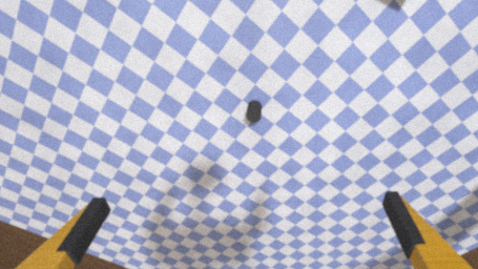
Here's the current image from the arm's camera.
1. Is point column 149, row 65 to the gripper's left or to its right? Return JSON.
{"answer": "left"}
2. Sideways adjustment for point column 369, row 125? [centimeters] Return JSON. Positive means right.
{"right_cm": 14.8}
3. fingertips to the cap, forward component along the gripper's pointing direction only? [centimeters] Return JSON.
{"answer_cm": 23.9}
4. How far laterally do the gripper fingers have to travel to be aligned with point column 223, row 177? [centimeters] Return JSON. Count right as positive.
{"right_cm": -6.2}
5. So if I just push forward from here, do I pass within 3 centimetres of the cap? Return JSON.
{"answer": false}
